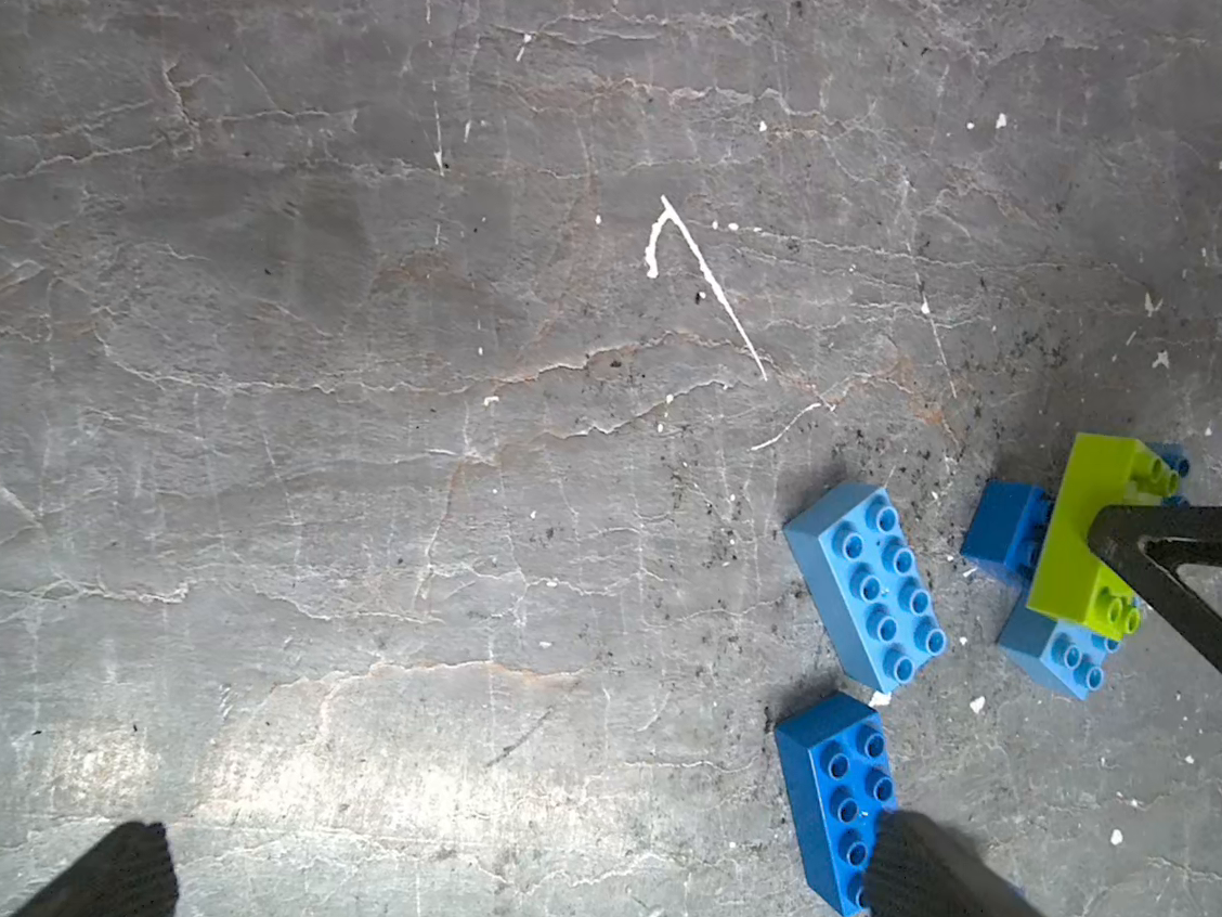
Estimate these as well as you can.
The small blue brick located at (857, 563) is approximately 0.035 m in width.
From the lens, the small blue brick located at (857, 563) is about 0.249 m away.
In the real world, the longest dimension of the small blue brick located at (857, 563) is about 0.069 m.
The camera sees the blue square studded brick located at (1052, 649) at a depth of 0.285 m.
